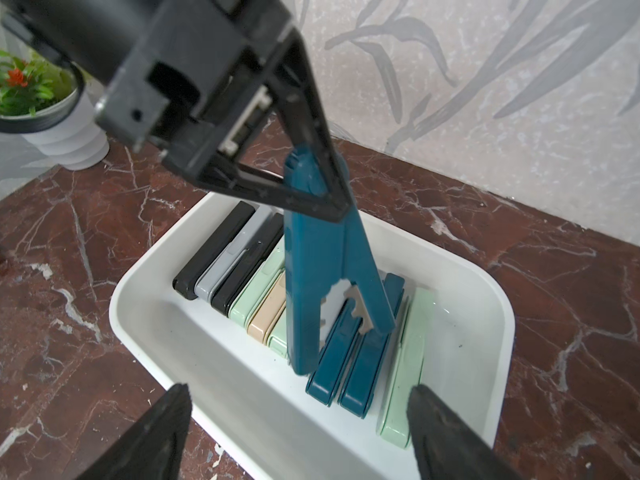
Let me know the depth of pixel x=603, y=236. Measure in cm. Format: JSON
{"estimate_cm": 39.7}
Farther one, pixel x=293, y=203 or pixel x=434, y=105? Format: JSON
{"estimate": "pixel x=434, y=105"}
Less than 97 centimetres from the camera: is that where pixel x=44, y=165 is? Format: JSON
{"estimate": true}
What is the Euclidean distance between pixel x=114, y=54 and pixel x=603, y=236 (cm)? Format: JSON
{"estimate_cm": 54.6}
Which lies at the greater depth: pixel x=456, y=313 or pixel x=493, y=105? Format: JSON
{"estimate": "pixel x=493, y=105"}
